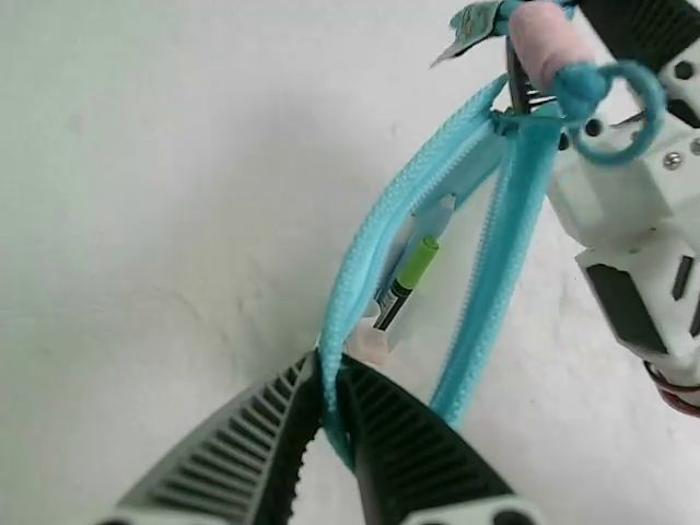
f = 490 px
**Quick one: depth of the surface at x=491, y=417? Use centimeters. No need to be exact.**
About 30 cm from the camera.

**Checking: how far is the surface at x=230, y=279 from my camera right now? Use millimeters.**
The depth is 343 mm.

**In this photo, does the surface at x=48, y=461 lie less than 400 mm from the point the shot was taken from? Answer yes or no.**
Yes

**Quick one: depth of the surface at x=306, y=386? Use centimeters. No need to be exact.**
The surface at x=306, y=386 sits about 12 cm away.

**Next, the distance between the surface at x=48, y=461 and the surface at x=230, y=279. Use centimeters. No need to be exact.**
Around 16 cm.

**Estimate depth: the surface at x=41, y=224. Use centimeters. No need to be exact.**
The surface at x=41, y=224 sits about 37 cm away.

